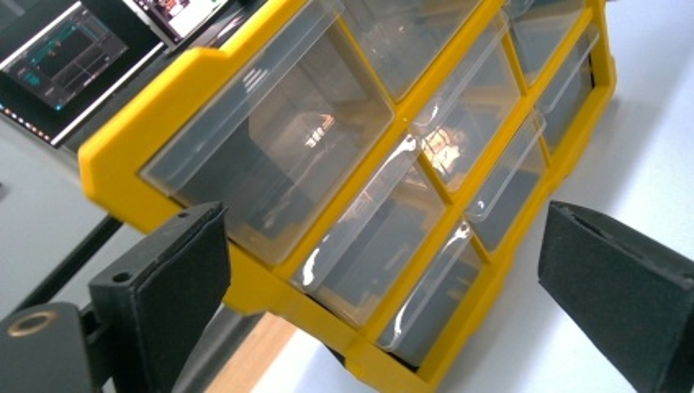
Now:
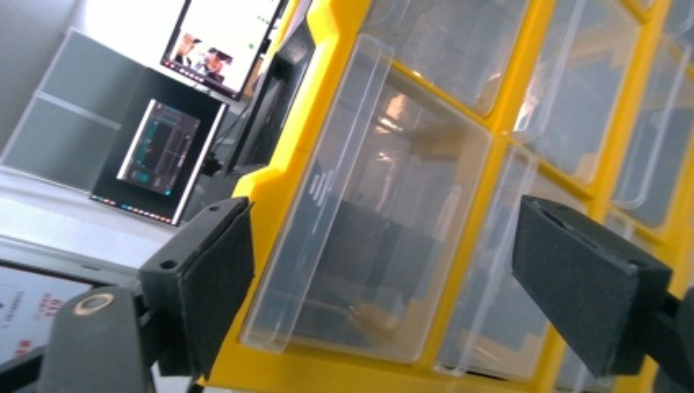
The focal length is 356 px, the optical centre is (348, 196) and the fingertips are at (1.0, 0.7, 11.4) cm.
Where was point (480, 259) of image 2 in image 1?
[345, 217]
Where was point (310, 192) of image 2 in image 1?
[244, 80]
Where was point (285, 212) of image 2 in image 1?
[219, 86]
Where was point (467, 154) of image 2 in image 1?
[372, 125]
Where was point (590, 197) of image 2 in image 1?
[451, 202]
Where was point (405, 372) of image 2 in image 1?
[267, 270]
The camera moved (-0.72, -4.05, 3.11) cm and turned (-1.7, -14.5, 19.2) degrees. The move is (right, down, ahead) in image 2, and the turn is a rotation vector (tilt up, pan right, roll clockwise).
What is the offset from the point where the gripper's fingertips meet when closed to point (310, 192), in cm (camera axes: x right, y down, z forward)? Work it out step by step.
In image 1: (244, 80)
Lens distortion: small
Without the rotation = (244, 80) rotated by (1.7, 14.5, -19.2) degrees = (303, 99)
Disparity in y = 99 - 192 = -93 px
Pixels from centre = 99 - 196 = -97 px
Depth = (focal length · move down - pixels from centre · move ahead) / disparity = (356 · (-4.05) - (-97) · 3.11) / (-93) = (-1441.8 - (-301.67)) / (-93) = -1140.13 / (-93) = 12.3 cm
Right of the camera = (x - centre x) · depth / focal length = (310 - 348) · 12.3 / 356 = -1.3 cm
Down from the camera = (y - centre y) · depth / focal length = (192 - 196) · 12.3 / 356 = -0.1 cm
From the fingertips = (right, down, depth) - fingertips = (-1.3, -0.1, 12.3) - (1.0, 0.7, 11.4) = (-2.3, -0.8, 0.9) cm
Between the fingers? maybe
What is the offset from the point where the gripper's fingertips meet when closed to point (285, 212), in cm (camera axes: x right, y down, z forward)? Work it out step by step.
In image 1: (219, 86)
Lens distortion: small
Without the rotation = (219, 86) rotated by (1.7, 14.5, -19.2) degrees = (284, 114)
Disparity in y = 114 - 212 = -98 px
Pixels from centre = 114 - 196 = -82 px
Depth = (focal length · move down - pixels from centre · move ahead) / disparity = (356 · (-4.05) - (-82) · 3.11) / (-98) = (-1441.8 - (-255.02)) / (-98) = -1186.78 / (-98) = 12.1 cm
Right of the camera = (x - centre x) · depth / focal length = (285 - 348) · 12.1 / 356 = -2.1 cm
Down from the camera = (y - centre y) · depth / focal length = (212 - 196) · 12.1 / 356 = 0.5 cm
From the fingertips = (right, down, depth) - fingertips = (-2.1, 0.5, 12.1) - (1.0, 0.7, 11.4) = (-3.1, -0.2, 0.7) cm
Between the fingers? maybe
